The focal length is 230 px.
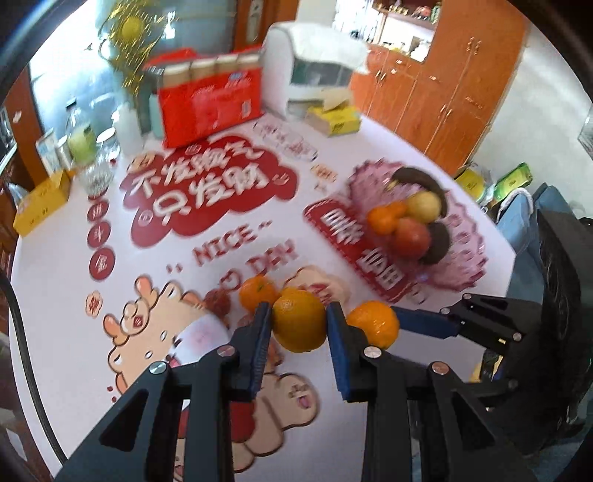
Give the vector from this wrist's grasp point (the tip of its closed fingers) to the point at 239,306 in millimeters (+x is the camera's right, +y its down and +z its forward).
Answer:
(-67, 32, 137)

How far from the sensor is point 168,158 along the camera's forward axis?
1.358 feet

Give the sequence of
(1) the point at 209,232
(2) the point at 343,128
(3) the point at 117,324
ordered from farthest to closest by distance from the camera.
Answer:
1. (2) the point at 343,128
2. (1) the point at 209,232
3. (3) the point at 117,324

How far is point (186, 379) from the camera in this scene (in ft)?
0.218

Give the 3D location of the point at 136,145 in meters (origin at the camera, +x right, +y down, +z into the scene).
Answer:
(-0.386, -0.257, 0.411)

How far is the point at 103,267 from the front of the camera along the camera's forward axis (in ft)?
0.842

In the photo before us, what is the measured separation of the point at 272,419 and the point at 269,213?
0.964 ft

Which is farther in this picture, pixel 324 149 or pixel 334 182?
pixel 324 149

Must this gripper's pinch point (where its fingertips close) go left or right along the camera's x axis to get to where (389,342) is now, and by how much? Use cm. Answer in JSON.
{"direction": "right", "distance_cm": 6.6}

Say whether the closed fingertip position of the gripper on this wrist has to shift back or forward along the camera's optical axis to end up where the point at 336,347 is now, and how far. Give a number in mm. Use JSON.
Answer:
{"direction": "back", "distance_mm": 40}

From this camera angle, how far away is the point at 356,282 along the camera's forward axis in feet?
1.022

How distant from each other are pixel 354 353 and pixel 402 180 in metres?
0.394

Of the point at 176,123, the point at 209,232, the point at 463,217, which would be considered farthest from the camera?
the point at 176,123

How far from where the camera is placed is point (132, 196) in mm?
341

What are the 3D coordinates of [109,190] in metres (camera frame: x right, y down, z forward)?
(-0.385, -0.128, 0.343)

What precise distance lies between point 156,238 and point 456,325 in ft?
1.234

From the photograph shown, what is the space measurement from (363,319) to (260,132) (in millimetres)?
523

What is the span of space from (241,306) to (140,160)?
1.384ft

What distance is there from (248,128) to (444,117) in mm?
1714

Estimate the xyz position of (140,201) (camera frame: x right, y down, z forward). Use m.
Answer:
(-0.280, -0.092, 0.337)

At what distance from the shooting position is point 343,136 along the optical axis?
563mm

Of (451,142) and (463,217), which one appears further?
(451,142)

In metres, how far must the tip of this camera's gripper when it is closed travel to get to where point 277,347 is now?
0.140

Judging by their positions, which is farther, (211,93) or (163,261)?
(211,93)

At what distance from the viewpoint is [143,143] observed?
17.08 inches

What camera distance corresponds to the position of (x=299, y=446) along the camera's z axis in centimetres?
18.1

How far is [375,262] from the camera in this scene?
33.6cm
